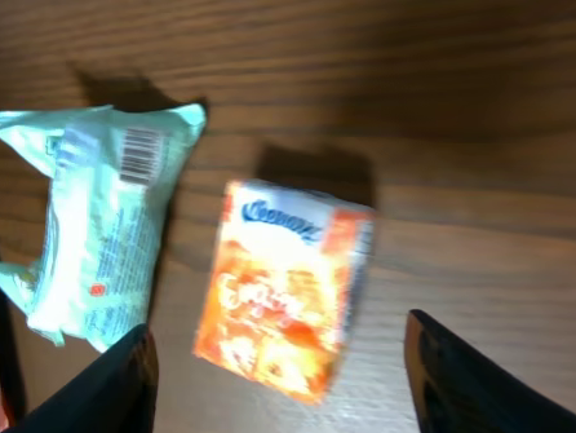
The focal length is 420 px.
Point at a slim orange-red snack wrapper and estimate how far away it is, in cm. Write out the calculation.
Position in the image: (293, 235)
Endpoints: (264, 383), (303, 192)
Size in pixels = sqrt((303 - 264)^2 + (383 - 192)^2) = 195 px
Physical size ≈ 7.1 cm
Distance = focal length * physical size / size in pixels = 420 * 7.1 / 195 = 15.3 cm
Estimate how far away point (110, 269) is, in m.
0.171
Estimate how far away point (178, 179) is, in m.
0.193
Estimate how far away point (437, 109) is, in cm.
15.6
